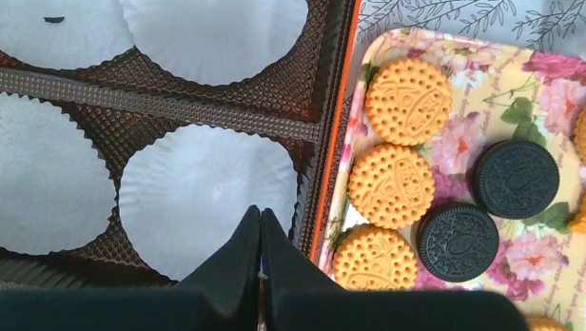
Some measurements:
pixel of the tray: x=472, y=92
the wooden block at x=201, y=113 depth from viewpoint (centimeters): not in the image
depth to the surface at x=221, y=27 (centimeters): 22
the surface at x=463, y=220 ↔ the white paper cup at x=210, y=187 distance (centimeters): 14
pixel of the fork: fork not found
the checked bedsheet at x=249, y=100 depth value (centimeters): not in the image
